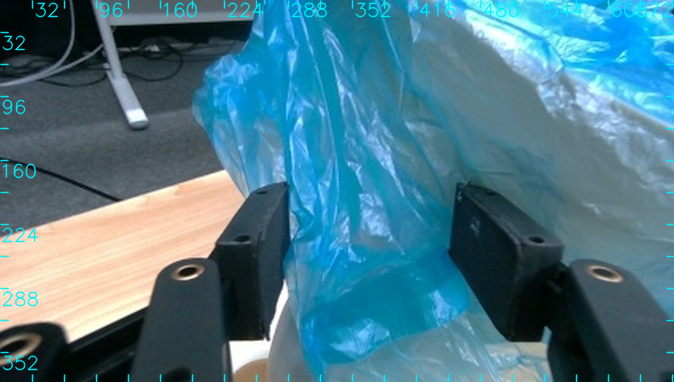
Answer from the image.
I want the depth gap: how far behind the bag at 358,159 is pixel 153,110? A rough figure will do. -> 1.35 meters
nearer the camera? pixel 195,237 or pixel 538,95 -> Pixel 538,95
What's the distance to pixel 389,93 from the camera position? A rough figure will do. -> 0.10 meters
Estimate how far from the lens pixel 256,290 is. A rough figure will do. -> 0.07 meters
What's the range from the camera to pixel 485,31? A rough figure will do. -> 0.08 meters
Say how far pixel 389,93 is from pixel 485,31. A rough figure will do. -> 0.03 meters
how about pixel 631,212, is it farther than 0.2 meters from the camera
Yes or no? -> No
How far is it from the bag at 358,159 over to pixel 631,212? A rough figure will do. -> 0.07 meters
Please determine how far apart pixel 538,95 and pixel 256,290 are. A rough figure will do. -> 0.08 meters
